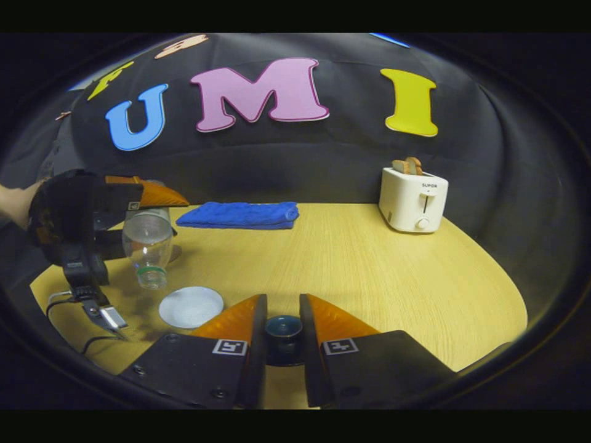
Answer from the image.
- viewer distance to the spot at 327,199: 60 centimeters
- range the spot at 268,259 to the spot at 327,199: 35 centimeters
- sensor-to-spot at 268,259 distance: 33 centimeters
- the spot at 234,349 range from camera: 6 centimeters
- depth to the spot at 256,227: 45 centimeters
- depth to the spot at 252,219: 47 centimeters
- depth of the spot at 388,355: 5 centimeters
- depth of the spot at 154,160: 49 centimeters
